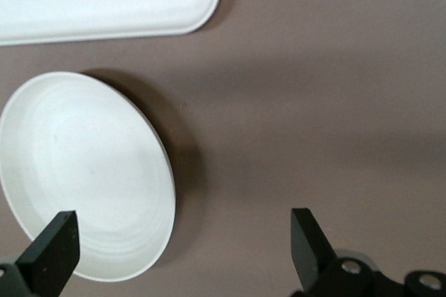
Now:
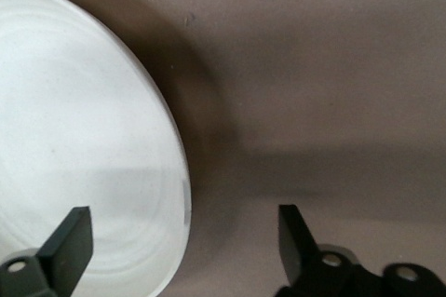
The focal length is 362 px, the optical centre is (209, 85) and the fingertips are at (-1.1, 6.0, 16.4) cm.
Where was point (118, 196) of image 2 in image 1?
[130, 205]
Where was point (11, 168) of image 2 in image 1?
[60, 181]
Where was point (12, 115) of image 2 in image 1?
[67, 147]
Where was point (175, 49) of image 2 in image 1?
[173, 120]
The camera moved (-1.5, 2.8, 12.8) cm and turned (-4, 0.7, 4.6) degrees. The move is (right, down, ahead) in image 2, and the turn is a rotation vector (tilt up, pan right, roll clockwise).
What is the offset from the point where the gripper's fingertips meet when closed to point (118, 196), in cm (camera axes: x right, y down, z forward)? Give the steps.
Same point in image 1: (130, 205)
Lens distortion: small
Corrected for the turn = (130, 205) rotated by (4, -0.7, -4.6) degrees = (136, 184)
Shift in x = 136 - 118 = 18 px
Pixels from centre = 136 - 209 = -73 px
Depth = (focal length * move right - pixels from centre * move ahead) / shift = (362 * (-1.5) - (-73) * 12.8) / 18 = (-543 - (-934.4)) / 18 = 391.4 / 18 = 21.7 cm
Right of the camera = (x - centre x) * depth / focal length = (118 - 209) * 21.7 / 362 = -5.5 cm
Down from the camera = (y - centre y) * depth / focal length = (196 - 85) * 21.7 / 362 = 6.7 cm
From the fingertips = (right, down, depth) - fingertips = (-5.5, 6.7, 21.7) - (-1.1, 6.0, 16.4) = (-4.4, 0.7, 5.3) cm
Would closing now pinch that exact spot? no
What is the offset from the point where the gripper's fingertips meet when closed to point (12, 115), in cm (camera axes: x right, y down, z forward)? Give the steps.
Same point in image 1: (67, 147)
Lens distortion: small
Corrected for the turn = (67, 147) rotated by (4, -0.7, -4.6) degrees = (68, 133)
Shift in x = 68 - 12 = 56 px
Pixels from centre = 68 - 209 = -141 px
Depth = (focal length * move right - pixels from centre * move ahead) / shift = (362 * (-1.5) - (-141) * 12.8) / 56 = (-543 - (-1804.8)) / 56 = 1261.8 / 56 = 22.5 cm
Right of the camera = (x - centre x) * depth / focal length = (12 - 209) * 22.5 / 362 = -12.2 cm
Down from the camera = (y - centre y) * depth / focal length = (115 - 85) * 22.5 / 362 = 1.9 cm
From the fingertips = (right, down, depth) - fingertips = (-12.2, 1.9, 22.5) - (-1.1, 6.0, 16.4) = (-11.1, -4.1, 6.1) cm
Would closing now pinch that exact spot? no
